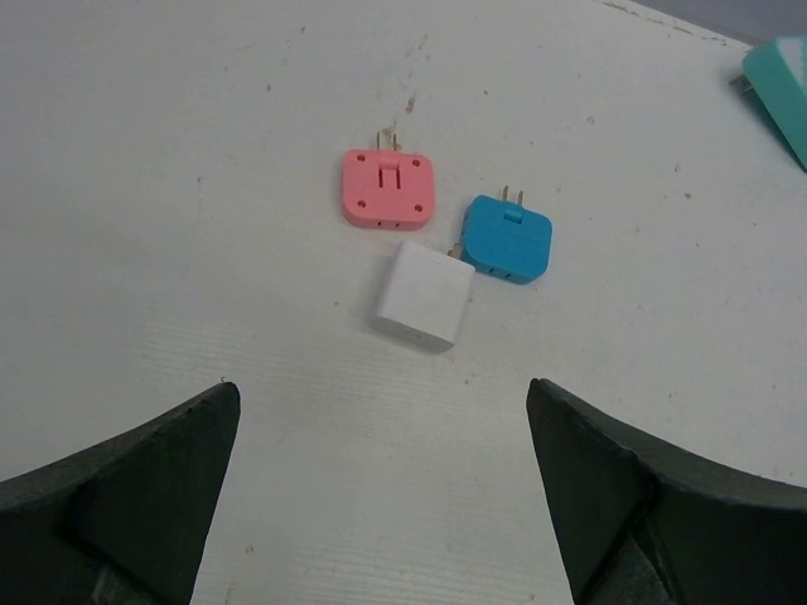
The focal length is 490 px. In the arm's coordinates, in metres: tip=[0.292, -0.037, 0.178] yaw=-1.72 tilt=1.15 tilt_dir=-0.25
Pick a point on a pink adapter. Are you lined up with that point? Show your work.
Pink adapter: pixel (387, 183)
Going straight down, the gripper lands at: (336, 423)
Gap right in the image ≈ 0.027 m
Gap up in the image ≈ 0.162 m
Image right, in the arm's axes = (cos(yaw), sin(yaw)) = (cos(-1.72), sin(-1.72)) = (-0.149, -0.989)
Image up, in the arm's axes = (-sin(yaw), cos(yaw)) = (0.989, -0.149)
Move = gap right · image right + gap up · image up = 0.027 · (-0.149, -0.989) + 0.162 · (0.989, -0.149) = (0.156, -0.051) m
Target = tip + move = (0.292, -0.037) + (0.156, -0.051) = (0.448, -0.088) m
Distance to move = √(0.156² + (-0.051)²) = 0.164 m
Lined up (within 0.02 m)? 0.164 ≥ 0.02, so no
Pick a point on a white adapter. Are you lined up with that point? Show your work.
White adapter: pixel (424, 296)
Going straight down, the gripper lands at: (336, 423)
Gap right in the image ≈ 0.049 m
Gap up in the image ≈ 0.076 m
Image right, in the arm's axes = (cos(yaw), sin(yaw)) = (cos(-1.72), sin(-1.72)) = (-0.149, -0.989)
Image up, in the arm's axes = (-sin(yaw), cos(yaw)) = (0.989, -0.149)
Move = gap right · image right + gap up · image up = 0.049 · (-0.149, -0.989) + 0.076 · (0.989, -0.149) = (0.068, -0.060) m
Target = tip + move = (0.292, -0.037) + (0.068, -0.060) = (0.360, -0.097) m
Distance to move = √(0.068² + (-0.060)²) = 0.091 m
Lined up (within 0.02 m)? 0.091 ≥ 0.02, so no
